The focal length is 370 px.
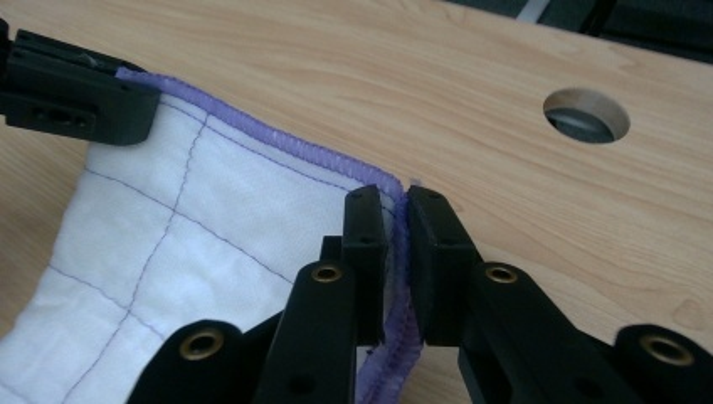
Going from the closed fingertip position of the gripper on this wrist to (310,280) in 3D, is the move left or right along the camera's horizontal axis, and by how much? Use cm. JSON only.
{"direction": "left", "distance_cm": 1.7}

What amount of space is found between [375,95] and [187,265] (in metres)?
0.163

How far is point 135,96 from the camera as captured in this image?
4.51 inches

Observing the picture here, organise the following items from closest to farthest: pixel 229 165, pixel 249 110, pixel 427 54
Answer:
pixel 229 165
pixel 249 110
pixel 427 54

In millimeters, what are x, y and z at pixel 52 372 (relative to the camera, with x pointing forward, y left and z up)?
(142, 118, -67)

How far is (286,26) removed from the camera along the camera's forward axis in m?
0.298

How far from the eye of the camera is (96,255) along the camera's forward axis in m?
0.157

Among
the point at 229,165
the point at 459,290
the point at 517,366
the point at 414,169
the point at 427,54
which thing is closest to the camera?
the point at 517,366

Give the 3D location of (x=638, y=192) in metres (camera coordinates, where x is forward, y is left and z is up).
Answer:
(0.193, -0.150, 0.005)

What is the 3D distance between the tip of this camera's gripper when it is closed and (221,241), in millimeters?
62

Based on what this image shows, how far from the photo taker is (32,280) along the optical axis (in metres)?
0.182

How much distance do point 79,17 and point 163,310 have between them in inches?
12.56

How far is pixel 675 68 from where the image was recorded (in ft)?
0.811

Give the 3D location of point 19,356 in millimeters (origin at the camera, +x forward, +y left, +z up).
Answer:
(152, 140, -64)

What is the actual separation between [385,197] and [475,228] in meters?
0.105

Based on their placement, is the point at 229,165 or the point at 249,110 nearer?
the point at 229,165

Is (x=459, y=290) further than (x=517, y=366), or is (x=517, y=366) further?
(x=459, y=290)

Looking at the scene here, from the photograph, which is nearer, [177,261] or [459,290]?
[459,290]

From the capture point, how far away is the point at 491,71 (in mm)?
254

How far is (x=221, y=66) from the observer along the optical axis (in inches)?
10.69

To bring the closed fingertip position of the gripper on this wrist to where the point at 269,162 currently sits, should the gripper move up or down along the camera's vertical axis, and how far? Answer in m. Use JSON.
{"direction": "up", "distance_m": 0.018}

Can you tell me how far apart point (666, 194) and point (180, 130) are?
23.5 cm

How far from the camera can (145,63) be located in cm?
27.9

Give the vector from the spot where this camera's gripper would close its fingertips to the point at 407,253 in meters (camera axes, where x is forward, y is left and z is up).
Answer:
(-0.019, -0.004, -0.007)

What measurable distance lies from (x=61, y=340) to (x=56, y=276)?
3.1 centimetres

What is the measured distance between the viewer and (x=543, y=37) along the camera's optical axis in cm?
27.3

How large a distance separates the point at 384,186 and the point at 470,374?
4.8 centimetres
